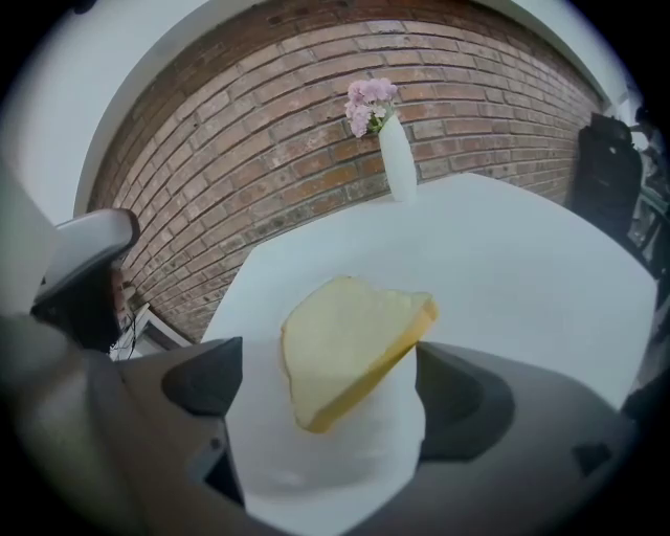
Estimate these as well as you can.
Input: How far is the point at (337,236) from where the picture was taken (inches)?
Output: The depth is 14.1 inches.
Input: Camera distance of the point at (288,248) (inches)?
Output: The depth is 15.9 inches.
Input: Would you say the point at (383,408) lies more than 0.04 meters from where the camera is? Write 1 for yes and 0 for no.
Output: 1
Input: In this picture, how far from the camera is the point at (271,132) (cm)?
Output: The point at (271,132) sits about 32.9 centimeters away.
